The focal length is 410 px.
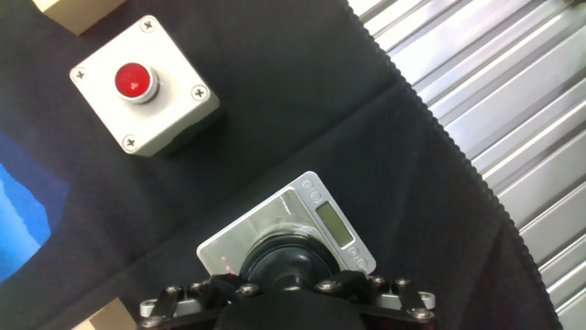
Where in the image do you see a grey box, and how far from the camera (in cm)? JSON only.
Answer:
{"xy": [146, 87], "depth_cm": 28.4}

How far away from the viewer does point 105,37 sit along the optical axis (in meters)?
0.378

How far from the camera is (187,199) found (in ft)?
1.231

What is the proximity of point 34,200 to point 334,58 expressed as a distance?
0.300 m

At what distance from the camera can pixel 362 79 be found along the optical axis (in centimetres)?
38.4

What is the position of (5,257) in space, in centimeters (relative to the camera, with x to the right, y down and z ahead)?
(-25.8, 8.5, 36.9)

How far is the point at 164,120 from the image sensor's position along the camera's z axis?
295 millimetres

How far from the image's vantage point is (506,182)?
387 millimetres

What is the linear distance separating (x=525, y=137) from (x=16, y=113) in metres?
0.466

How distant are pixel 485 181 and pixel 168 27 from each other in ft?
1.065

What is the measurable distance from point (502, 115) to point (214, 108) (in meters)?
0.264

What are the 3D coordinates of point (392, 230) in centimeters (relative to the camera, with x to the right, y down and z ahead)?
(8.8, 6.3, 37.9)

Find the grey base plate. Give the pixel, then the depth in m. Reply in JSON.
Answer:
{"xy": [322, 220], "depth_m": 0.369}

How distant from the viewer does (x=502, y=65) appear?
39.1 cm

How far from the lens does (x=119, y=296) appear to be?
1.212 feet

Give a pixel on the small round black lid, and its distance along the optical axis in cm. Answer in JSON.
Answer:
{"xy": [291, 262], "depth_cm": 22.6}

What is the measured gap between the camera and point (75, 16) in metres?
0.349
